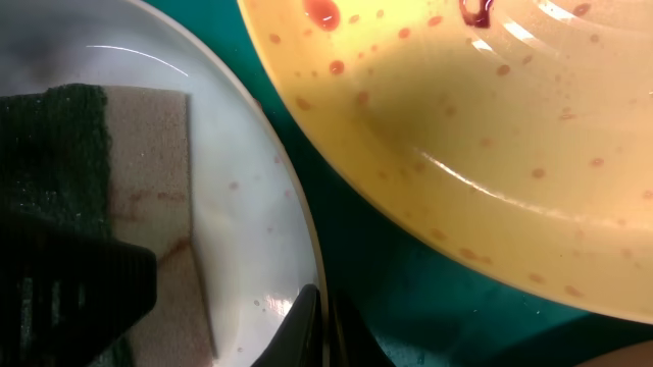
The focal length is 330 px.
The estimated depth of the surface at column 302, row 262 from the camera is 101 mm.
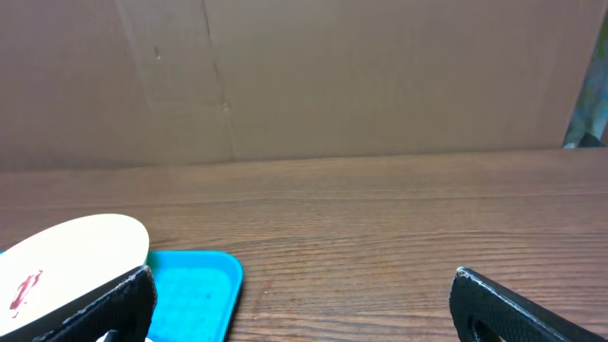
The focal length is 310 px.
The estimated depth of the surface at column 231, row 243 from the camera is 404 mm.
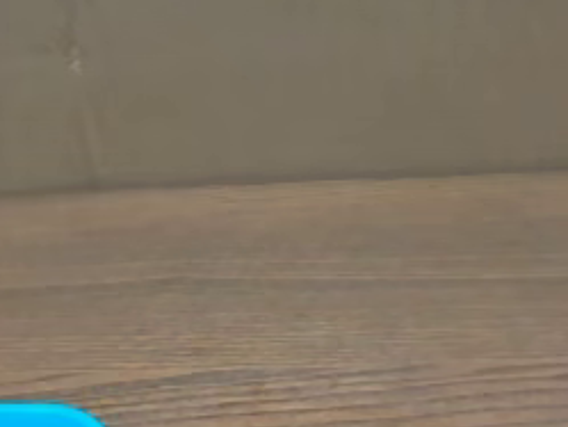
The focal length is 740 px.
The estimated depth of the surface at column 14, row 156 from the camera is 629 mm.
